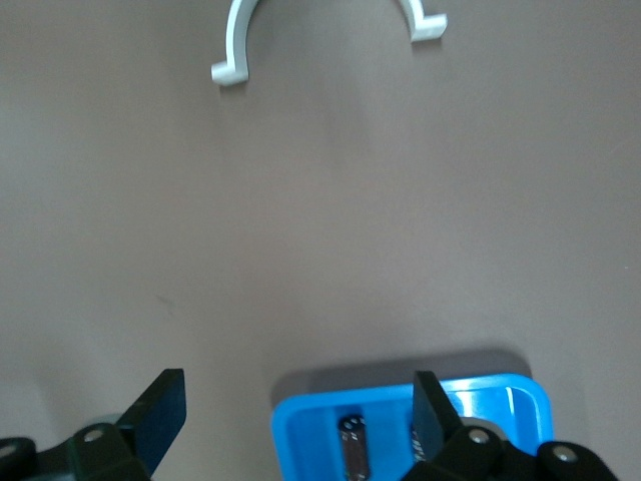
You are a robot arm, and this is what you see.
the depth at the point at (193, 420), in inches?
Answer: 17.1 inches
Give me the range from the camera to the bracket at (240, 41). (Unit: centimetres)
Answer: 34.1 centimetres
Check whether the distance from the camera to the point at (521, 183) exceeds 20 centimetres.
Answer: yes
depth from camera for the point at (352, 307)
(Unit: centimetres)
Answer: 38.4 centimetres
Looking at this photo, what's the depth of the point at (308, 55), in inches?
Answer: 13.5 inches
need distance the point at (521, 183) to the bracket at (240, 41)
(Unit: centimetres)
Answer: 27.8 centimetres
